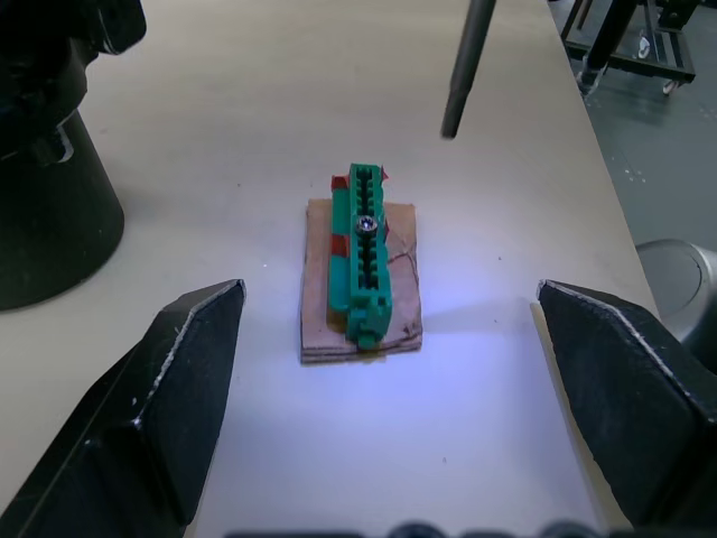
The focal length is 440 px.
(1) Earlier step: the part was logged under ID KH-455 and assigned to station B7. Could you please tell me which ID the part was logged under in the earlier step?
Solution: KH-455
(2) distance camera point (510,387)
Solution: ~0.096 m.
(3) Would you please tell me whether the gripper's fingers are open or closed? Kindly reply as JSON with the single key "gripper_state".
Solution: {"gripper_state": "open"}
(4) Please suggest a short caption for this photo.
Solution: Gripper approaching a green slotted part
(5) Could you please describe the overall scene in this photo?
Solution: A green slotted part with red patches sits on a piece of brown, cardboard-like material on a pale tabletop. Two dark gripper fingers reach in from the lower left and right, with a black cylindrical object at the left and a thin dark rod at the top. Beyond the table's edge there is a grey floor with a dark wheeled frame on it.
